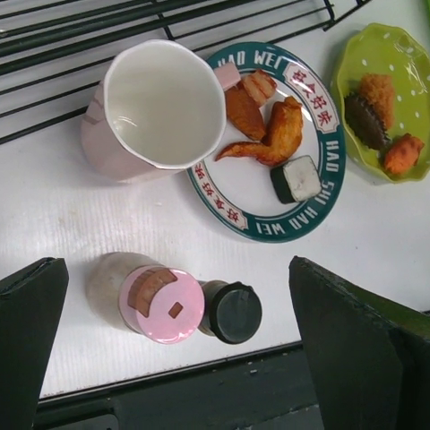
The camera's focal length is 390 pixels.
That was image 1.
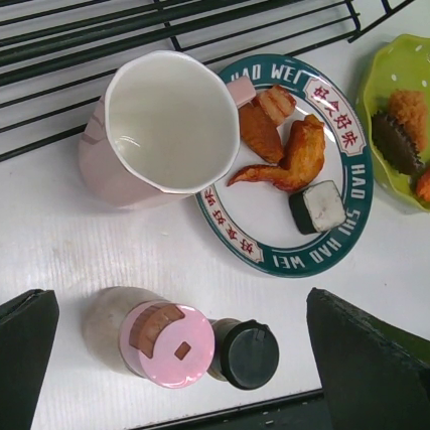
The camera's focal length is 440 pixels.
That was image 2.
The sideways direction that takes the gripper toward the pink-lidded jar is left.
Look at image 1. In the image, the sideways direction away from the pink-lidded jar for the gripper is right.
